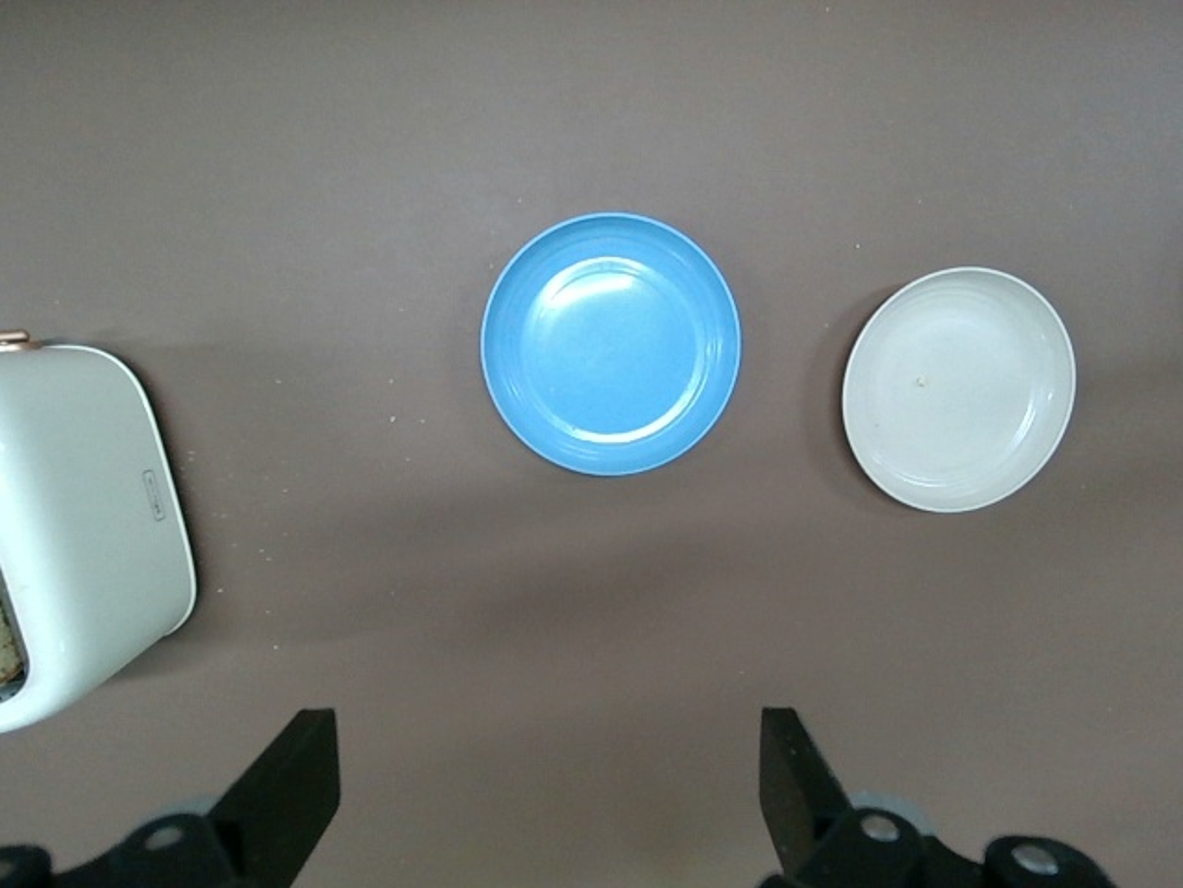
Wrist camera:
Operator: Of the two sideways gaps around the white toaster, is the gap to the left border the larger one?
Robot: no
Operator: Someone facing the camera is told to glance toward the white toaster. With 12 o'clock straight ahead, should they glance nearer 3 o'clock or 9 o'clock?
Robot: 3 o'clock
